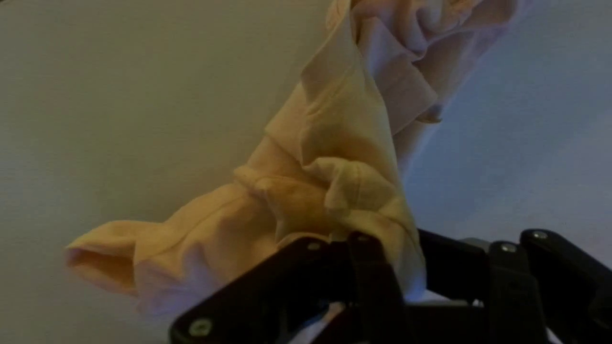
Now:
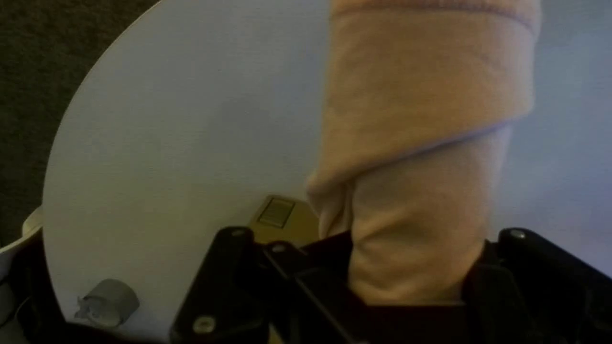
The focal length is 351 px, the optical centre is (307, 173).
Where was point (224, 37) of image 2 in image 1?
[104, 86]
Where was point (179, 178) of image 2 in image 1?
[13, 277]
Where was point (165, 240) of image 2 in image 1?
out of view
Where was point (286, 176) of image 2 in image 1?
hidden
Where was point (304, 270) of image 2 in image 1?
on the gripper
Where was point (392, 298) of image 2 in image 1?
on the gripper
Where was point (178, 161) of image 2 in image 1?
[12, 252]
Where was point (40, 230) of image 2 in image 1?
out of view
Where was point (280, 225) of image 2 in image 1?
out of view
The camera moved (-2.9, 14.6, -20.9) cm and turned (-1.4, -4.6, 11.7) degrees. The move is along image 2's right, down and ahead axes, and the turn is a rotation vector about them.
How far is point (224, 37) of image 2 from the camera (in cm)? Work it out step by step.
In image 1: (104, 86)
Lens distortion: small
With the camera's turn undone = (104, 86) rotated by (1.4, 4.6, -11.7) degrees = (126, 120)
Disparity in x = 126 - 224 = -98 px
Pixels from centre = 126 - 307 = -181 px
Depth = (focal length * move right - pixels from centre * move ahead) / disparity = (351 * (-2.9) - (-181) * (-20.9)) / (-98) = (-1017.9 - 3782.9) / (-98) = -4800.8 / (-98) = 49.0 cm
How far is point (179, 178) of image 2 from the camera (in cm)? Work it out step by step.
In image 1: (13, 277)
Lens distortion: small
With the camera's turn undone = (13, 277) rotated by (1.4, 4.6, -11.7) degrees = (84, 313)
Disparity in y = 313 - 178 = 135 px
Pixels from centre = 313 - 173 = 140 px
Depth = (focal length * move down - pixels from centre * move ahead) / disparity = (351 * 14.6 - 140 * (-20.9)) / 135 = (5124.6 - (-2926)) / 135 = 8050.6 / 135 = 59.6 cm
